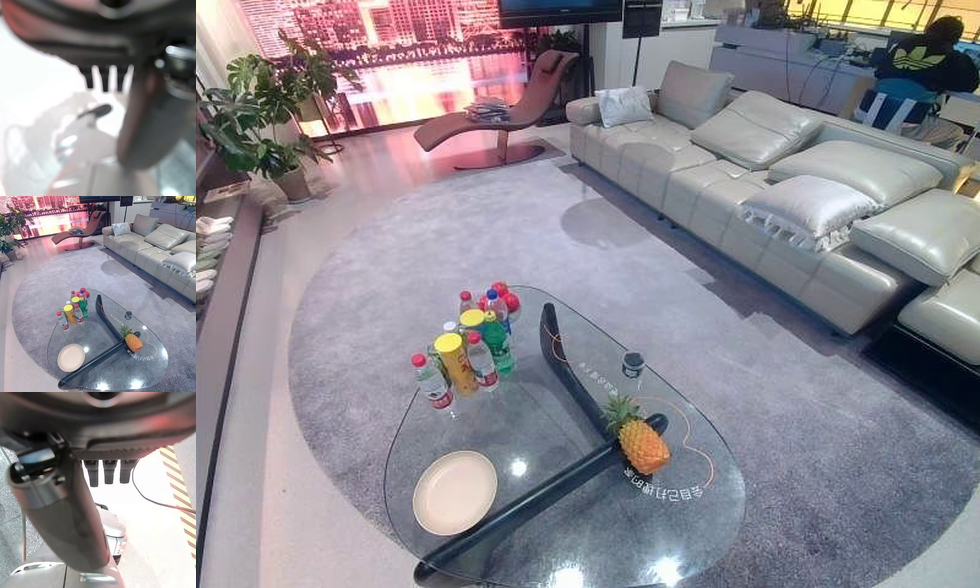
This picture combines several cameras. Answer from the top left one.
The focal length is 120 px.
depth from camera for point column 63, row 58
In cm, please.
6.4cm
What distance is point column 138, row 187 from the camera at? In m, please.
0.068m
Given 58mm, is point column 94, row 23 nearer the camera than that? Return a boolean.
true
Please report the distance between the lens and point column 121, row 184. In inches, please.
2.6in
